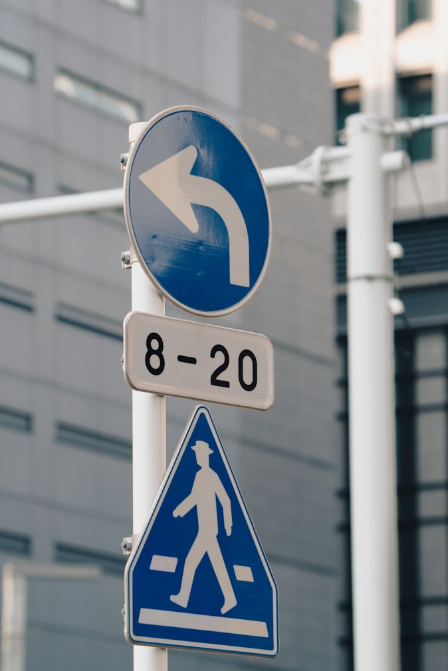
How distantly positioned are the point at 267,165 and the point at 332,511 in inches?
325

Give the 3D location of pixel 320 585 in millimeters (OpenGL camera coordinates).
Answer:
(2186, -5657, -76240)

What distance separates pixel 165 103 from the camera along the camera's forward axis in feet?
235

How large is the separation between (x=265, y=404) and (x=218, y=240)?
474 mm

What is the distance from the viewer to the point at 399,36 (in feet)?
262

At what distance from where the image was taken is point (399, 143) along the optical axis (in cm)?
7835

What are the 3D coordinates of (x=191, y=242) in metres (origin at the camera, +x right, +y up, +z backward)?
(-0.09, 0.25, -9.22)

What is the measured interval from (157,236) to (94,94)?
6036 centimetres

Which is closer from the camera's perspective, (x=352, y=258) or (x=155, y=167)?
(x=155, y=167)

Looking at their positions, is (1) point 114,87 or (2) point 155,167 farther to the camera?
(1) point 114,87

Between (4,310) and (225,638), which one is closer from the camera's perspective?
(225,638)

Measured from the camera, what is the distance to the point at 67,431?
215ft

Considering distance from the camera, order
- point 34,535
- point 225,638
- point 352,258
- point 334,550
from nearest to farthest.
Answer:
point 225,638 < point 352,258 < point 34,535 < point 334,550

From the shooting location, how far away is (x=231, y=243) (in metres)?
9.44

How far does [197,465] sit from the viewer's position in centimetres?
887

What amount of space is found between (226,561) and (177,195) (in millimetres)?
1039

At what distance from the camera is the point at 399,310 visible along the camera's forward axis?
69.9ft

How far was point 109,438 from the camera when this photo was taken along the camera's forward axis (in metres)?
67.1

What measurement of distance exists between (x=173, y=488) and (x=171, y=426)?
59745mm

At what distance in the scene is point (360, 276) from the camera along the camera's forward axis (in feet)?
66.9

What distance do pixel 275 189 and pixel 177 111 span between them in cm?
1269

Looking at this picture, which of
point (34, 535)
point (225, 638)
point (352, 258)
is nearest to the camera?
point (225, 638)

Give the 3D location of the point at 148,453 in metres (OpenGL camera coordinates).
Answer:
(-0.21, -0.33, -9.30)
